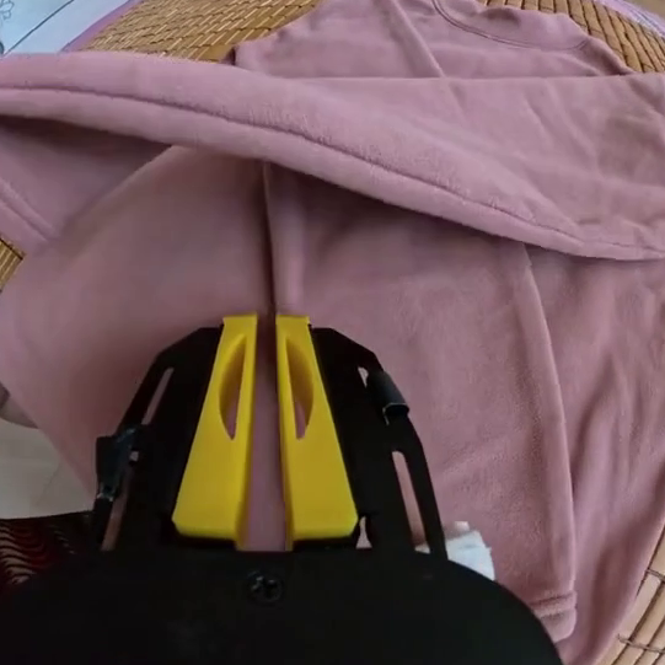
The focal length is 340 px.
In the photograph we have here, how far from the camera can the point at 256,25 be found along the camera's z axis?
1.180 feet

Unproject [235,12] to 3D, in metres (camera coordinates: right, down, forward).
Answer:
(-0.131, -0.516, 0.396)

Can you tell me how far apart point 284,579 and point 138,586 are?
0.077 feet

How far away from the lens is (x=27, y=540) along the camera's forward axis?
27.3cm

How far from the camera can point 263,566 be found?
4.8 centimetres

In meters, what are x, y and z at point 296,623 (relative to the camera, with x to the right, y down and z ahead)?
(-0.003, 0.043, 0.041)

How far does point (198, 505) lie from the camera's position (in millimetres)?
60

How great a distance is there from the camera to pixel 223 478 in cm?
6.6

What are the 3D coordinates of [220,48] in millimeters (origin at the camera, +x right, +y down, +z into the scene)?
(-131, -377, 346)

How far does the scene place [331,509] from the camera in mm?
64

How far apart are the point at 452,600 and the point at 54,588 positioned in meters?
0.07

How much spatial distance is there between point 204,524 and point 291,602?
0.93 inches

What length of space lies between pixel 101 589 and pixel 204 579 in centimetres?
1.7

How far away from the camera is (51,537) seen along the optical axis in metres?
0.31

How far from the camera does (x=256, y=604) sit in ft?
0.14

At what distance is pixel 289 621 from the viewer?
4.1 cm
